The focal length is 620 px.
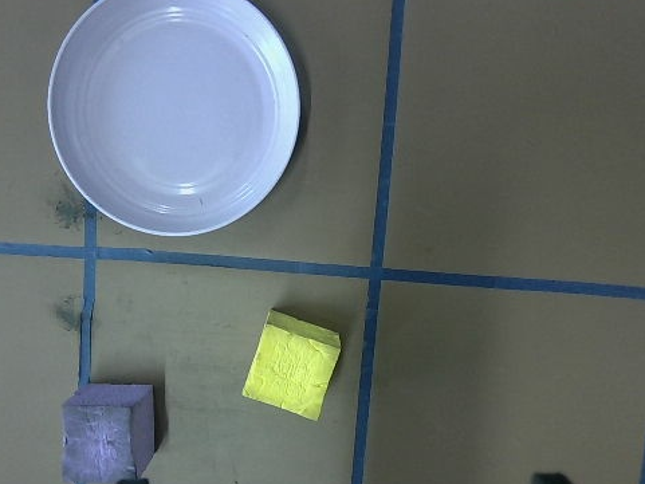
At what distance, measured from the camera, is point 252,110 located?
0.504 m

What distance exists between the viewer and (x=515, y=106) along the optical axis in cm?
50.7

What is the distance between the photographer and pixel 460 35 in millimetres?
504

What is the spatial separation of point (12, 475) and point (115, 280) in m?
0.201

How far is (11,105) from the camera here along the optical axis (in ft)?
1.671

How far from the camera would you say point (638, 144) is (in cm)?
50.8

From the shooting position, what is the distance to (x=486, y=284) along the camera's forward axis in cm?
51.7

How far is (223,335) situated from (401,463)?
0.613 ft

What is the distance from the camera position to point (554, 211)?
0.512m

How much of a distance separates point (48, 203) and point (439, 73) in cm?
34.0

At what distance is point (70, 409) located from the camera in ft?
1.526

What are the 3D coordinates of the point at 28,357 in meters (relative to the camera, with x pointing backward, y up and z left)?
(-0.523, -0.100, 0.255)

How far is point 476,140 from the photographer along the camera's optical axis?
0.509 meters

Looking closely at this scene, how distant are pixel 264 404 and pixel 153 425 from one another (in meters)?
0.097

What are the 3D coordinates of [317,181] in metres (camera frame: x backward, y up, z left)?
(-0.512, 0.049, 0.005)

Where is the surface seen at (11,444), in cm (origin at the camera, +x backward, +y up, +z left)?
(-52.8, -17.9, 27.5)

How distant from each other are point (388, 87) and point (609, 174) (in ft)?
0.624

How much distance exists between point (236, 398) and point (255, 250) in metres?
0.129
